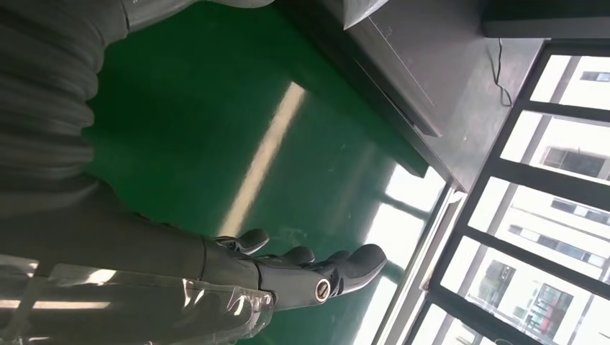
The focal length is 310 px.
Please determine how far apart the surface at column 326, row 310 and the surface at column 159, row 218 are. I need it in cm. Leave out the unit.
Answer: 35.6
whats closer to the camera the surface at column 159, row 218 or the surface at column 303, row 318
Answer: surface at column 159, row 218
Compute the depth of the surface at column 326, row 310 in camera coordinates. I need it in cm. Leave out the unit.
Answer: 53.3
